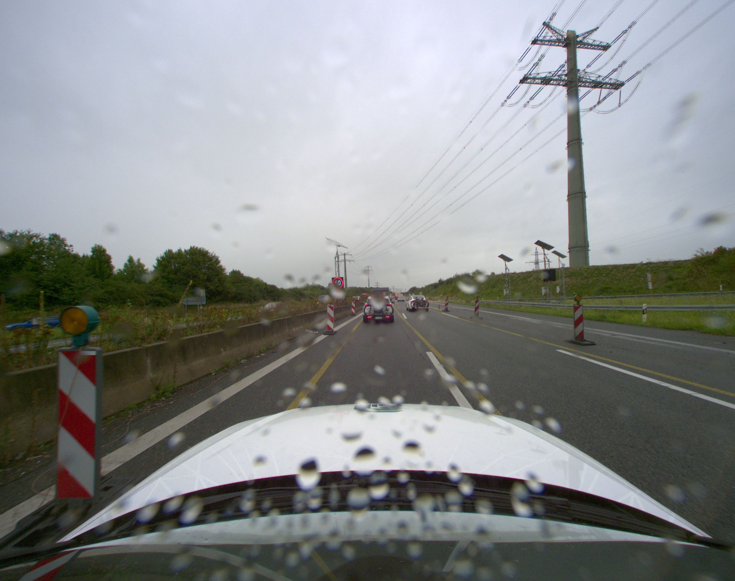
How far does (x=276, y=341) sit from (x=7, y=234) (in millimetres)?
52158

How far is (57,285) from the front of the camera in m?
39.3

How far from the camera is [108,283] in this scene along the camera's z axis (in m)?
45.2

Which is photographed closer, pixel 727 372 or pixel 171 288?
pixel 727 372

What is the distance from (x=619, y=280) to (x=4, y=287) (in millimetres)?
83607

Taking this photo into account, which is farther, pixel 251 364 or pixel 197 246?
pixel 197 246

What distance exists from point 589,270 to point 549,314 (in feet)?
128

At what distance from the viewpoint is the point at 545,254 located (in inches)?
1063

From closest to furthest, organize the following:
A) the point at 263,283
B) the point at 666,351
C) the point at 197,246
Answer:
the point at 666,351 < the point at 197,246 < the point at 263,283

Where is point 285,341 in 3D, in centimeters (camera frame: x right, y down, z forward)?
(-278, 170, 988)

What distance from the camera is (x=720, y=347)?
7.43 m

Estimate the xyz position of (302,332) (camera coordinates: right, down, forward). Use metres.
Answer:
(-2.65, 1.71, 11.83)

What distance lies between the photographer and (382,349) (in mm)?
8231

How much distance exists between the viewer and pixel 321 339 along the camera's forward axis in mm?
10344

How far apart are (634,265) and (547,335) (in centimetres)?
5059

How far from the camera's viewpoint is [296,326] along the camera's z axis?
11.6 metres

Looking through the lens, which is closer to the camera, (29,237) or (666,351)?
(666,351)

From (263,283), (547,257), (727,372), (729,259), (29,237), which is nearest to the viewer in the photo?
(727,372)

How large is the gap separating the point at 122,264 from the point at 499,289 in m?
73.5

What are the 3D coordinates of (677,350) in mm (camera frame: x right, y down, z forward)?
(7885, 1517, 7191)

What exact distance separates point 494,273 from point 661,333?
237 ft

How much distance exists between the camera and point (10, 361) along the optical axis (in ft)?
12.6

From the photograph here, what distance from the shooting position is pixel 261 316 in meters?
9.93
